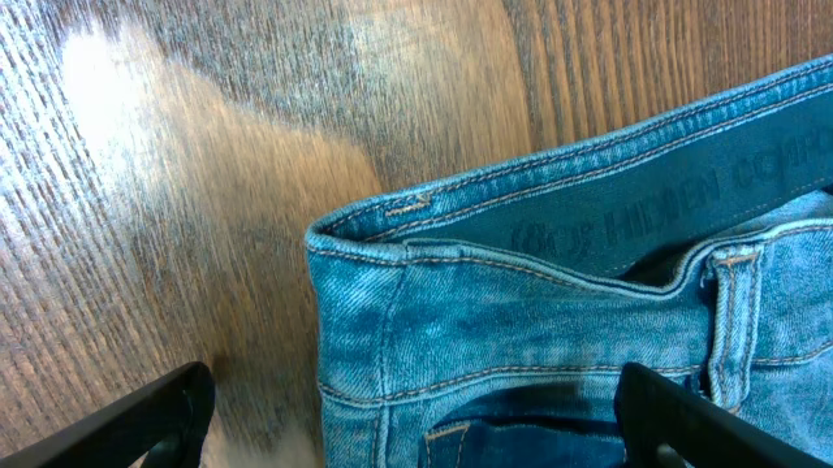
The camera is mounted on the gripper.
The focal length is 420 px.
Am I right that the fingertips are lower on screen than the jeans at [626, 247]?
yes
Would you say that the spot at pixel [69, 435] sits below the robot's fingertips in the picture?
yes
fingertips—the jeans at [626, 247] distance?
74mm
